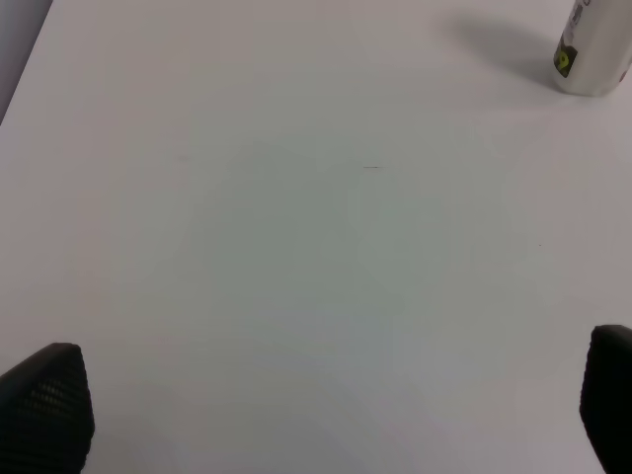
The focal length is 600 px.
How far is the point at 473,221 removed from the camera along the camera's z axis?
0.40 metres

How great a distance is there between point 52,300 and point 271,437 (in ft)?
0.52

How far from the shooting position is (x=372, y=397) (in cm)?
33.1

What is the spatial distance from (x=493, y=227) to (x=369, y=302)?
0.325ft

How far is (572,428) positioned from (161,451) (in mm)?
216

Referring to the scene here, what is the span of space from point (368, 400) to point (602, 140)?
0.26 metres

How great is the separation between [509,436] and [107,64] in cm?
39.4

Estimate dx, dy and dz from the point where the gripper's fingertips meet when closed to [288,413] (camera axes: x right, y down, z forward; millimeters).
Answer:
(-20, 67, 206)

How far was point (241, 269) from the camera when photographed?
0.38m

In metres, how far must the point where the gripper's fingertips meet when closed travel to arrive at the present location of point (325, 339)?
0.23

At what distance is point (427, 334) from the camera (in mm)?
351

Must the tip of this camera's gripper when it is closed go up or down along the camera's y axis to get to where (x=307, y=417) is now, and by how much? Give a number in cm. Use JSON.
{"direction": "down", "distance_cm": 6.8}

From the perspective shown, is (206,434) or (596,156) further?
(596,156)

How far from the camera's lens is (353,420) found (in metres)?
0.32

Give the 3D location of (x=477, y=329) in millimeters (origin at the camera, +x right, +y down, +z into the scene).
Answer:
(93, 53, 353)

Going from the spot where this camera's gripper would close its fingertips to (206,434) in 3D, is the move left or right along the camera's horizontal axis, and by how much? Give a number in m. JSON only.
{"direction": "left", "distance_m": 0.063}

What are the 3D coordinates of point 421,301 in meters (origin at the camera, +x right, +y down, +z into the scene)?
(0.062, 0.038, 0.363)

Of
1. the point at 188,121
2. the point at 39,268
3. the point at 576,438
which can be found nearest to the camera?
the point at 576,438

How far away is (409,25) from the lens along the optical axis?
0.51 m

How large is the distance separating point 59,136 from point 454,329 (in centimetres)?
30.6

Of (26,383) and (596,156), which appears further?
(596,156)

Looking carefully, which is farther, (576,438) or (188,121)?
(188,121)

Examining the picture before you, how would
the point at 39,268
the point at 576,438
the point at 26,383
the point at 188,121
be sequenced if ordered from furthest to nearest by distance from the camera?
the point at 188,121, the point at 39,268, the point at 576,438, the point at 26,383

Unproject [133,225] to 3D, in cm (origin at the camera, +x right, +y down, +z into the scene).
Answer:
(-12.1, -0.8, 39.5)

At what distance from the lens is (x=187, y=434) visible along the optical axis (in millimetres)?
320

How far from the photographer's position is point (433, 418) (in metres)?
0.33

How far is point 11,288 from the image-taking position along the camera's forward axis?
1.208ft
